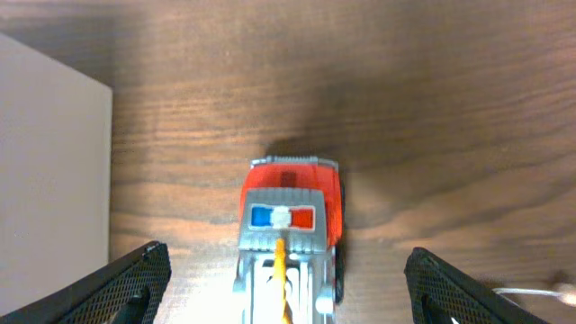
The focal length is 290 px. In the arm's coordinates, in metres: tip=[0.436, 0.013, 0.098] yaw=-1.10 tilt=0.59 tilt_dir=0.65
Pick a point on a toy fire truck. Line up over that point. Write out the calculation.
Toy fire truck: pixel (289, 283)
Where the gripper would land: (295, 251)
Gap right in the image ≈ -0.003 m
Gap up in the image ≈ -0.013 m
Image right, in the arm's axes = (cos(yaw), sin(yaw)) = (cos(-1.10), sin(-1.10)) = (0.454, -0.891)
Image up, in the arm's axes = (-sin(yaw), cos(yaw)) = (0.891, 0.454)
Move = gap right × image right + gap up × image up = -0.003 × (0.454, -0.891) + (-0.013) × (0.891, 0.454) = (-0.013, -0.003) m
Target = tip + move = (0.436, 0.013) + (-0.013, -0.003) = (0.423, 0.010) m
Length of the move = √((-0.013)² + (-0.003)²) = 0.013 m
Already lined up (within 0.02 m)? 0.013 < 0.02, so yes
